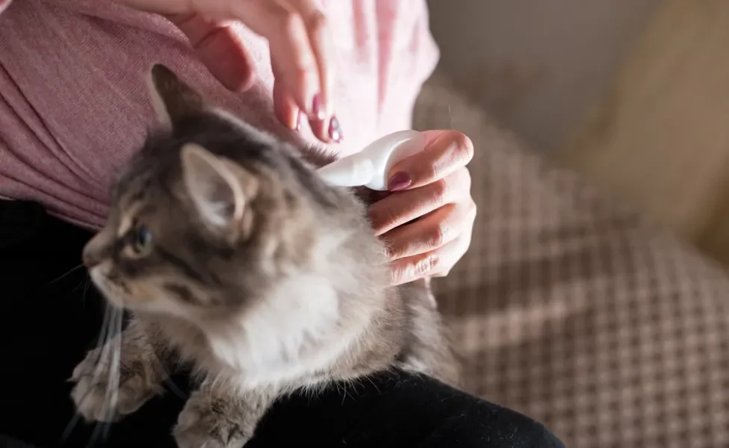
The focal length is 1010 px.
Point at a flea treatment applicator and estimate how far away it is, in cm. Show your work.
Location: (373, 161)
Opposite edges: (326, 182), (423, 138)
Size in the image = √((423 - 326)² + (182 - 138)²) = 107 px
True size ≈ 5.4 cm
Depth = focal length · true size / size in the image = 1010 · 5.4 / 107 = 51.0 cm
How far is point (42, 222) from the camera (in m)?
0.543
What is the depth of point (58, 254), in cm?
55.6
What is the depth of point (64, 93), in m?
0.529
